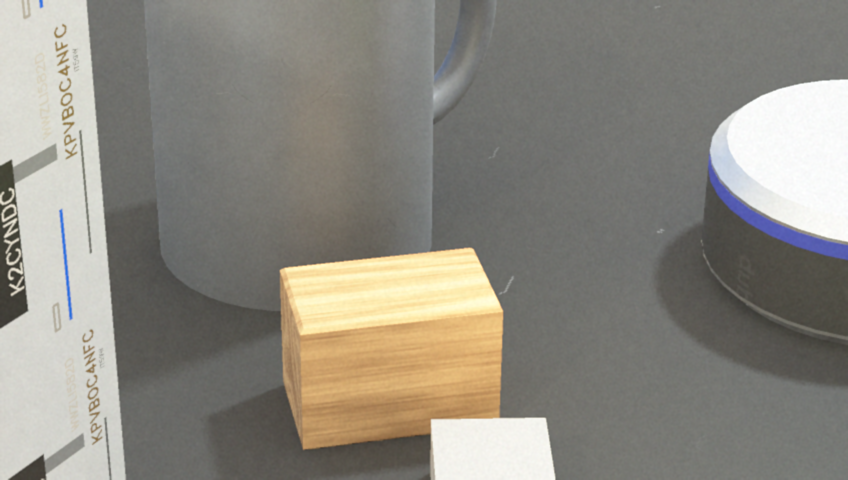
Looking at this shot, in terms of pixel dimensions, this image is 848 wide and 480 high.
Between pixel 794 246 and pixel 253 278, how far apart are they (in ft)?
0.433

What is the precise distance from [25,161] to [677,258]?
0.808 ft

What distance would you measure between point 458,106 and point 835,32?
13.4 centimetres

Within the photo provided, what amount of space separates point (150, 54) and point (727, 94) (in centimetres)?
19.7

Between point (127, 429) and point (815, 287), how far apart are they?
0.166 meters

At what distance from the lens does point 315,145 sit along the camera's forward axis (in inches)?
18.86

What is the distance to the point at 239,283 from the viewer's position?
1.642ft

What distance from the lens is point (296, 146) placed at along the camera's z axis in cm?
47.8

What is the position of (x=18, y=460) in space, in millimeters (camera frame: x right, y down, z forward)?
(-68, 37, 338)

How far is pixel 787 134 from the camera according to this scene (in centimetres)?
51.1

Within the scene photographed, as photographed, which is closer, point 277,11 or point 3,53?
point 3,53

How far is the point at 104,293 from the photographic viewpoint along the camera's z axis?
34.4cm

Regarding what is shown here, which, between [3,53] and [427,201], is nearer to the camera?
[3,53]

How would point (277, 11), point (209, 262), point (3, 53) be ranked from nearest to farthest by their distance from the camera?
point (3, 53)
point (277, 11)
point (209, 262)

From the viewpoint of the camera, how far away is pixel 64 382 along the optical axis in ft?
1.123

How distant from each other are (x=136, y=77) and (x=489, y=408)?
0.207 metres

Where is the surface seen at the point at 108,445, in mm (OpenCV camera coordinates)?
(-56, 37, 359)

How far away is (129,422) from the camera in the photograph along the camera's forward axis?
461 millimetres

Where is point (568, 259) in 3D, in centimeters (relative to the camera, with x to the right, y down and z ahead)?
(3.8, 0.5, 52.5)

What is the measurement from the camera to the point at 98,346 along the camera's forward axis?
0.347m

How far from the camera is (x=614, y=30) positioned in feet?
2.124

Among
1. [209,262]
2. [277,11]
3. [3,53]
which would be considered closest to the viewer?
[3,53]
